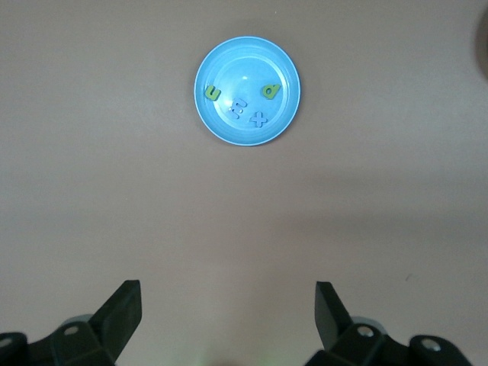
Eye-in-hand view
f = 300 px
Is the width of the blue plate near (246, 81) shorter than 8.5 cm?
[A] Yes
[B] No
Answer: [B] No
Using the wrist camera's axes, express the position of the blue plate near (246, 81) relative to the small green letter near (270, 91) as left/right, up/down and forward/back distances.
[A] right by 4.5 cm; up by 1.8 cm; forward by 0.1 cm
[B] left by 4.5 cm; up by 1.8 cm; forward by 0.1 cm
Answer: [B] left by 4.5 cm; up by 1.8 cm; forward by 0.1 cm
